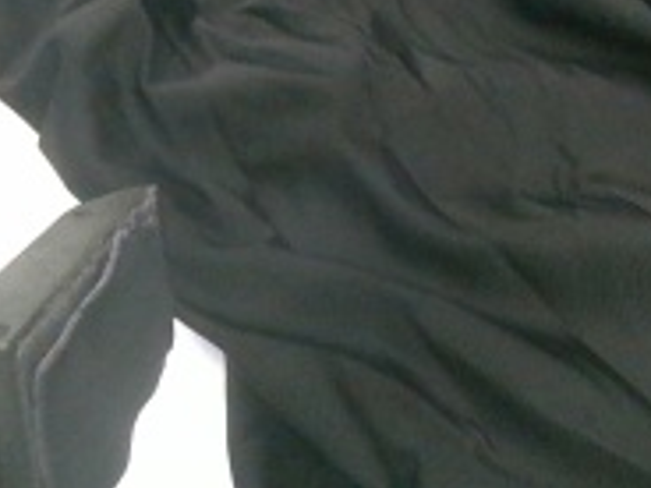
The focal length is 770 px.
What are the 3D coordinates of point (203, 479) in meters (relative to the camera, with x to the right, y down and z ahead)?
(-0.021, 0.041, 0.138)

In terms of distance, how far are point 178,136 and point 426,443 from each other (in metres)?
0.080

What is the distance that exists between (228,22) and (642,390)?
122 mm

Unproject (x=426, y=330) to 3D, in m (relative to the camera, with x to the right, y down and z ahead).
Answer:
(0.018, 0.015, 0.140)

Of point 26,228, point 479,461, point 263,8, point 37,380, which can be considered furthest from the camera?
point 263,8

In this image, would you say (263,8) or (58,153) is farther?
(263,8)

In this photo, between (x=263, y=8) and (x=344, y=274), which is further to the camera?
(x=263, y=8)

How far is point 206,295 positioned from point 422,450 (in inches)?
1.79

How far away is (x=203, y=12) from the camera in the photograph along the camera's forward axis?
0.183 metres

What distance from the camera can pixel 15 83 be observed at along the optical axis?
16.7cm

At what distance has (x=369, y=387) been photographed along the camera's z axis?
133mm

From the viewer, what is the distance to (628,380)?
0.481 ft

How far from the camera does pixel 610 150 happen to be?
178mm

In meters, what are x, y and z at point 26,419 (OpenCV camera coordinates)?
(-0.025, 0.014, 0.067)

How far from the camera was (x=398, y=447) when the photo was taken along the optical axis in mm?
126

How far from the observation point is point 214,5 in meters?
0.184

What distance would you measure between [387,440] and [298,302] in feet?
0.094

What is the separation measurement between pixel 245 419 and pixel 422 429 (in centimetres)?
3.1

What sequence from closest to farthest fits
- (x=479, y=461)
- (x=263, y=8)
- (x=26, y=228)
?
1. (x=479, y=461)
2. (x=26, y=228)
3. (x=263, y=8)

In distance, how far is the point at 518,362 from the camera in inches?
5.58

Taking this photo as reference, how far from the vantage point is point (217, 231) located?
0.153 meters

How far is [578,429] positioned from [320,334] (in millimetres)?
48

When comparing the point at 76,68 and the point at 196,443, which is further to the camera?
the point at 76,68
